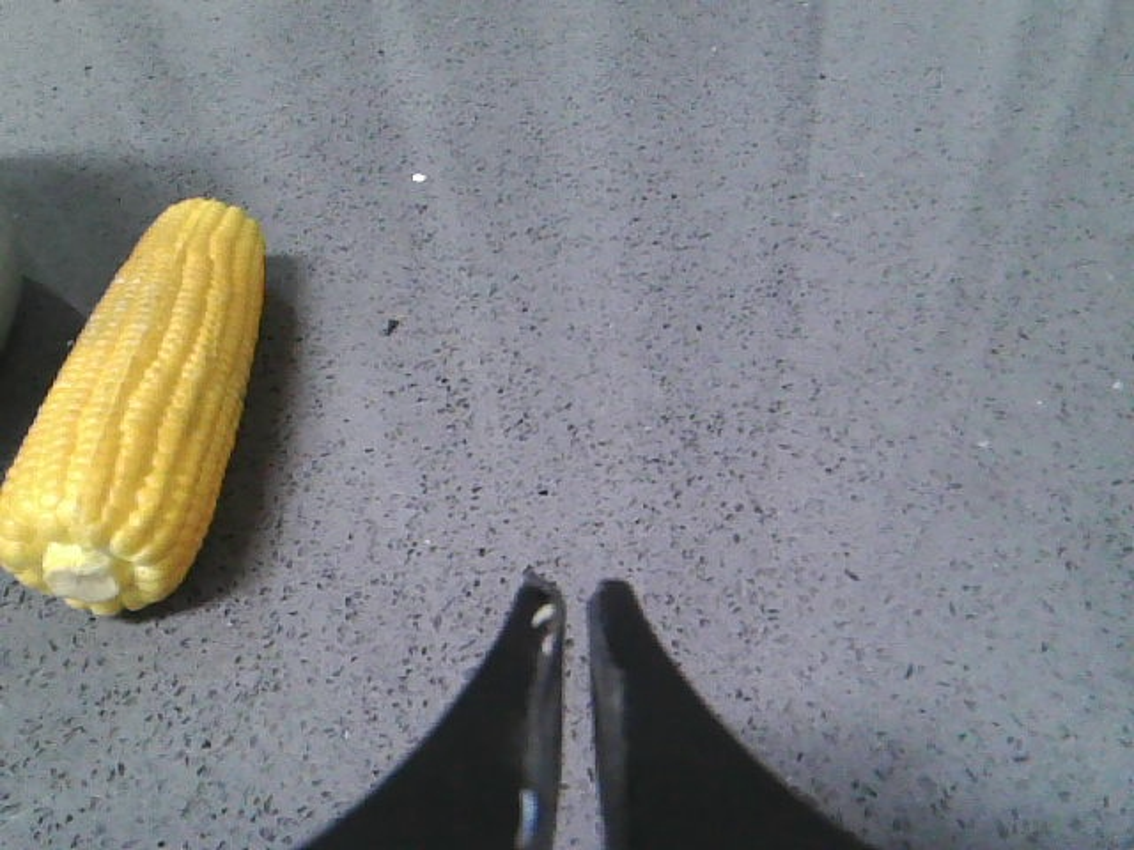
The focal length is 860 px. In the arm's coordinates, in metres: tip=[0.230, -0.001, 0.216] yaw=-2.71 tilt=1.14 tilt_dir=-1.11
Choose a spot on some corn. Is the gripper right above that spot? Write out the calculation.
Corn: at (112, 486)
Where the gripper would land: below the picture
Error right in the picture ≈ -0.116 m
Error up in the picture ≈ 0.079 m
Picture right, in the arm's axes = (cos(yaw), sin(yaw)) = (cos(-2.71), sin(-2.71)) = (-0.908, -0.418)
Picture up, in the arm's axes = (-sin(yaw), cos(yaw)) = (0.418, -0.908)
Move = error right × picture right + error up × picture up = -0.116 × (-0.908, -0.418) + 0.079 × (0.418, -0.908) = (0.138, -0.023) m
Target = tip + move = (0.230, -0.001) + (0.138, -0.023) = (0.368, -0.024) m
Length of the move = √(0.138² + (-0.023)²) = 0.140 m
Lined up (within 0.02 m)? 0.140 ≥ 0.02, so no
